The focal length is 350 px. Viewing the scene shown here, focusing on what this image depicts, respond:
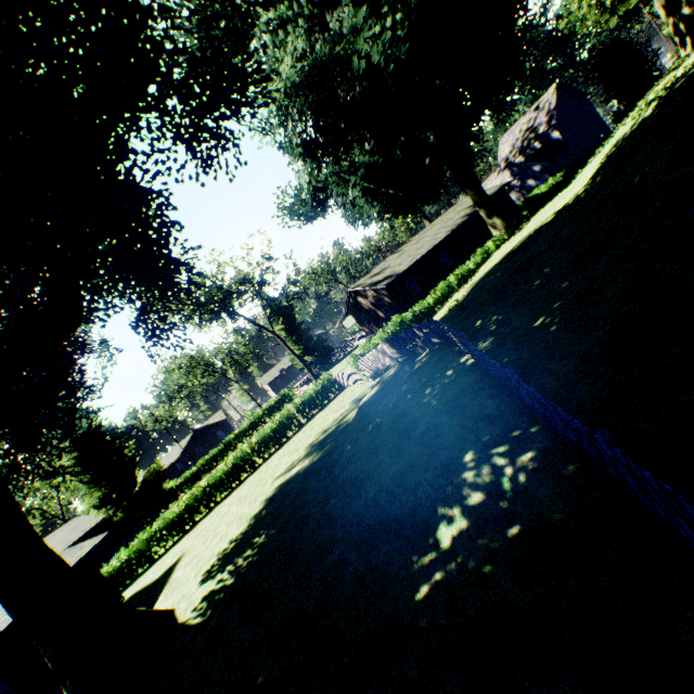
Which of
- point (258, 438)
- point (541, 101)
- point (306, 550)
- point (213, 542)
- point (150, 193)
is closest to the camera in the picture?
point (306, 550)

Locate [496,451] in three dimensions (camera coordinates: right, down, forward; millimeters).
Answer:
(2944, 2066, 6852)

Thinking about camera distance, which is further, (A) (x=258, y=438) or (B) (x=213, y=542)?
(A) (x=258, y=438)

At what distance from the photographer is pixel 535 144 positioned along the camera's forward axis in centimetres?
5181

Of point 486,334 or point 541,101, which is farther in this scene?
point 541,101

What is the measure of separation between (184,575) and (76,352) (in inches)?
533

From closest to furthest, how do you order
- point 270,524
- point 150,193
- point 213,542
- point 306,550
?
1. point 306,550
2. point 270,524
3. point 150,193
4. point 213,542

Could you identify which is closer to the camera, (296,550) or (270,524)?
(296,550)

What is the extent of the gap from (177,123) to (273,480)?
17.4m

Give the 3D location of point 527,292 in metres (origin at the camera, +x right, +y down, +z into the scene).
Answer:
(5.65, -1.71, 10.86)

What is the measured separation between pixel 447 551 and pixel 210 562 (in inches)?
509

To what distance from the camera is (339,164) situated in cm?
2609

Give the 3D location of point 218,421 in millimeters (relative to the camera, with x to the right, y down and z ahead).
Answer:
(-26686, 15426, 72062)

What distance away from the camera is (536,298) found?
10078mm

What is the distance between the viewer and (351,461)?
1231 cm

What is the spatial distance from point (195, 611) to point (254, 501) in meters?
6.80

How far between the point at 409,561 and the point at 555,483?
3132mm

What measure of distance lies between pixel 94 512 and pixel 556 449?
47849 millimetres

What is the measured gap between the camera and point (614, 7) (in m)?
64.1

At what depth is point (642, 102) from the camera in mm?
13555

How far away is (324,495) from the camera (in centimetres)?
1246

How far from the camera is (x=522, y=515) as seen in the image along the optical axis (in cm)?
567

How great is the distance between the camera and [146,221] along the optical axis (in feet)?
51.6
